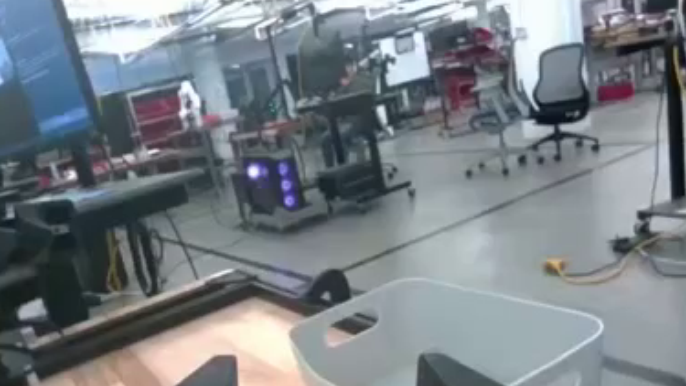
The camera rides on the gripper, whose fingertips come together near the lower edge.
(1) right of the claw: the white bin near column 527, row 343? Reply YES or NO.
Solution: YES.
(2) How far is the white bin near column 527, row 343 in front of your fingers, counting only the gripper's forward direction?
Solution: Around 0.280 m forward.
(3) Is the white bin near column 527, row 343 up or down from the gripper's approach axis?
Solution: It's down in the gripper's frame.
